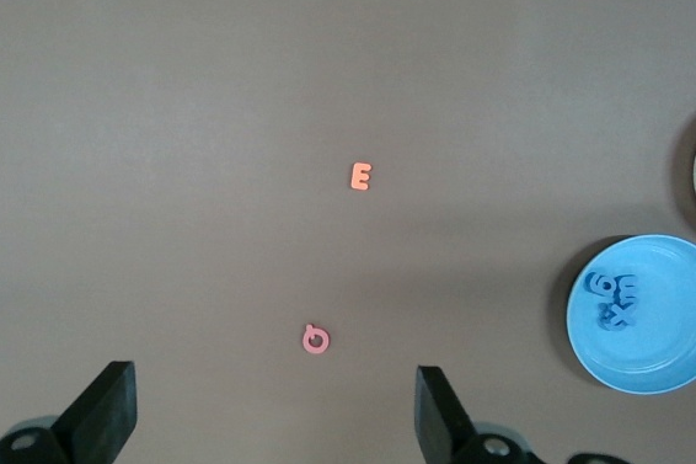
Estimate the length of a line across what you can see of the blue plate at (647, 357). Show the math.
True size: about 19.2 cm
Opposite edges: (630, 236), (630, 393)
Size in pixels = 393 - 236 = 157 px
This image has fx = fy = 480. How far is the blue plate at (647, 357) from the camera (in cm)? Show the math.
Depth = focal length * true size / size in pixels = 480 * 19.2 / 157 = 58.7 cm
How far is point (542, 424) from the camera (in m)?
0.608
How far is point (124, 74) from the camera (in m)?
0.585
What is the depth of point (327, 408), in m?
0.611
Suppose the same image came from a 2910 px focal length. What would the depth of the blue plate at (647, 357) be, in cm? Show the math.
Depth = focal length * true size / size in pixels = 2910 * 19.2 / 157 = 355.9 cm
